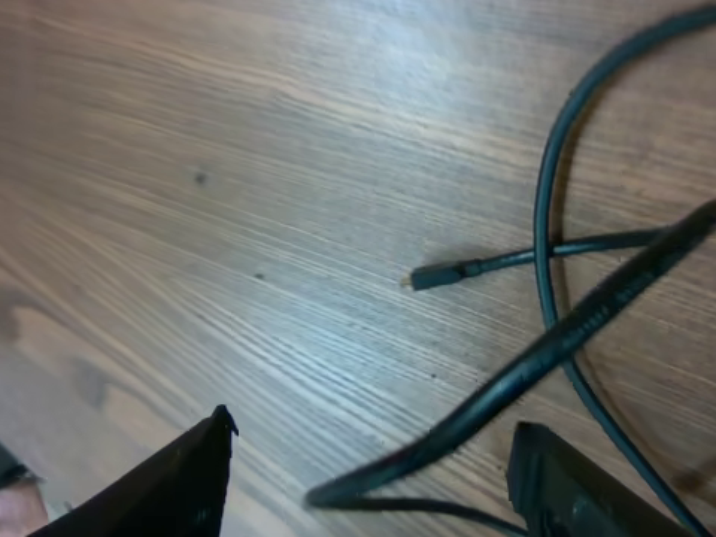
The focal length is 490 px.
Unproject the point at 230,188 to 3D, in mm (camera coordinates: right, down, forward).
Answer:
(-69, -43, 265)

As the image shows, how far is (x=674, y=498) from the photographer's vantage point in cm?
17.8

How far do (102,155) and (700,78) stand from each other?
0.32m

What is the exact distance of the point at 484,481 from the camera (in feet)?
0.74

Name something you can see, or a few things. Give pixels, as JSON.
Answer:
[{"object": "black cable", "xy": [576, 315]}]

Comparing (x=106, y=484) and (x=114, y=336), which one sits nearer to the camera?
(x=114, y=336)

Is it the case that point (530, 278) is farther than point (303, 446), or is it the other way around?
point (303, 446)

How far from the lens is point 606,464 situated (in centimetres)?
19.3

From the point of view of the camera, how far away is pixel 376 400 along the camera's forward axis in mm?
246

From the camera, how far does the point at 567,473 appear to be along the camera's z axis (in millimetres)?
70

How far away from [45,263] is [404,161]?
319mm

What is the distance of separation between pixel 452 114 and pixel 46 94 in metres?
0.29

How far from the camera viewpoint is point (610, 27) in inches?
6.26

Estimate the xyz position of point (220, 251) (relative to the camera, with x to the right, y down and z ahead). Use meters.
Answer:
(-0.078, -0.010, 0.280)

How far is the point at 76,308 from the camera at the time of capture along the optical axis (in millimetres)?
375

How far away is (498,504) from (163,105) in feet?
0.90

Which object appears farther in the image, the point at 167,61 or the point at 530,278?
the point at 167,61

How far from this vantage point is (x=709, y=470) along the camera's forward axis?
17.3 centimetres
